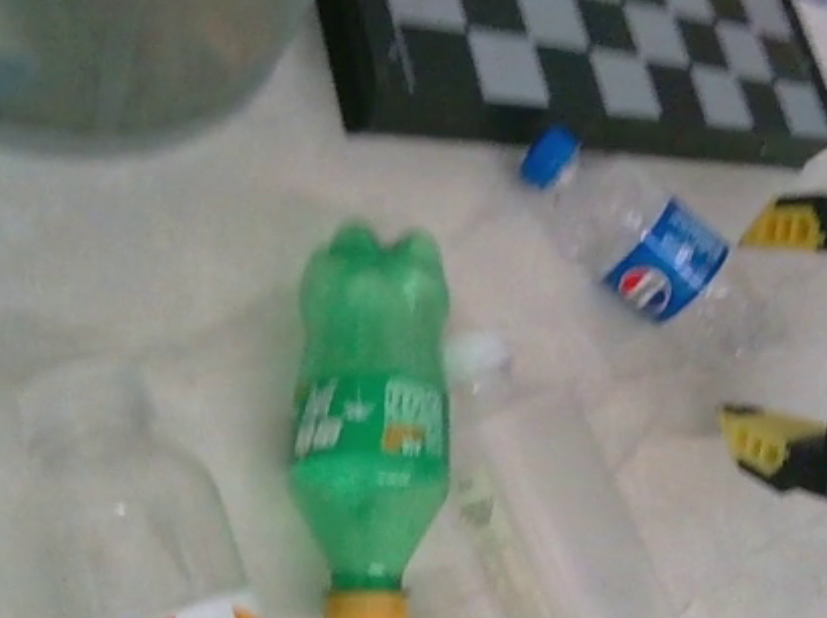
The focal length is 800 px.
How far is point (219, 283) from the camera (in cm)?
33.4
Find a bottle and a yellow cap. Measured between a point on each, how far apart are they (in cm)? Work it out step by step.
Bottle: at (366, 473), depth: about 27.9 cm
Yellow cap: at (358, 614), depth: about 27.7 cm
Difference in the image plane: about 4.9 cm
Depth difference = 27.9 - 27.7 = 0.2 cm
Total distance = sqrt(difference in the image plane^2 + depth difference^2) = sqrt(4.9^2 + 0.2^2) = 4.9 cm
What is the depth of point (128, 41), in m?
0.287
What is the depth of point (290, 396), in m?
0.333
